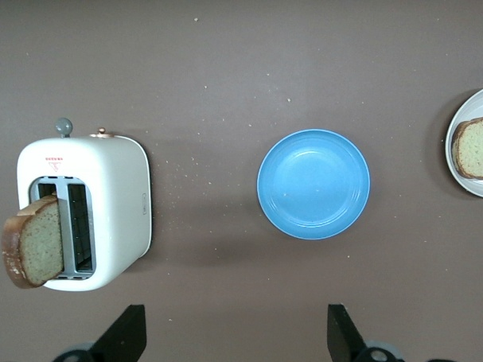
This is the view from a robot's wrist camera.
So, the tan bread slice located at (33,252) or the blue plate located at (313,175), which would you say is farther from the gripper's fingertips?
=> blue plate
Given the fingertips' 17 centimetres straight-line range, does the toaster lie in range? Yes or no?
=> No.
